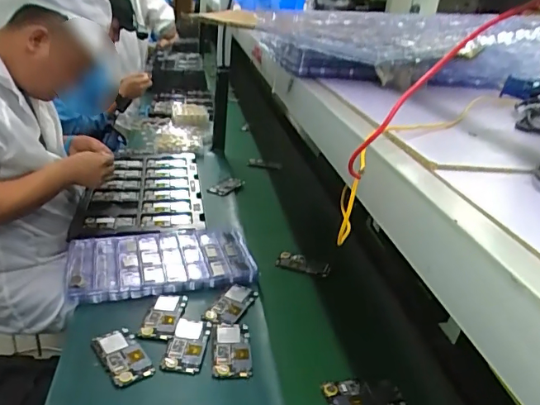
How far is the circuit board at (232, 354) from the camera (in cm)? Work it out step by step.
Endpoints: (232, 324), (232, 378)
Real span: about 9.0 cm
Span in the image = 378 - 324 = 54 px
Focal length: about 480 px
Distance from the camera = focal length * real span / span in the image = 480 * 9.0 / 54 = 80.0 cm
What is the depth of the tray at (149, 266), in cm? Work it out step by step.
Endpoints: (65, 272), (252, 257)
Real span: about 38.2 cm
Span in the image = sqrt((252 - 65)^2 + (272 - 257)^2) = 188 px
Distance from the camera = focal length * real span / span in the image = 480 * 38.2 / 188 = 97.5 cm
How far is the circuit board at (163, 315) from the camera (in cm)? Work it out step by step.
Endpoints: (174, 295), (153, 339)
Real span: about 8.8 cm
Span in the image = sqrt((174 - 153)^2 + (339 - 295)^2) = 49 px
Distance from the camera = focal length * real span / span in the image = 480 * 8.8 / 49 = 86.2 cm
